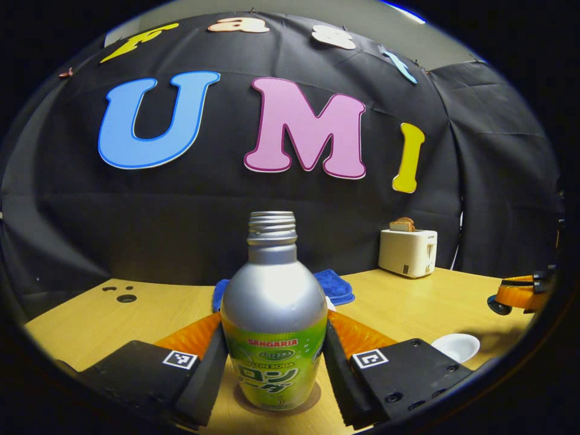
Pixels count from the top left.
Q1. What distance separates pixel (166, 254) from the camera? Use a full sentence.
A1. The distance between the lens and pixel (166, 254) is 0.392 metres.

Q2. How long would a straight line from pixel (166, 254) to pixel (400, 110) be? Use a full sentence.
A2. Pixel (166, 254) and pixel (400, 110) sit about 0.897 metres from each other.

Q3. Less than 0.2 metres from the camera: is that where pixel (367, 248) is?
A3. No

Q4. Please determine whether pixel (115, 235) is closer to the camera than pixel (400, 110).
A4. Yes

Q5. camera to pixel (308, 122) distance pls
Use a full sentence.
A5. The camera is separated from pixel (308, 122) by 0.452 metres.

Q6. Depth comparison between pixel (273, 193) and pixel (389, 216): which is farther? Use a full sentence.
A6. In terms of distance to the camera, between pixel (273, 193) and pixel (389, 216) the larger belongs to pixel (389, 216).

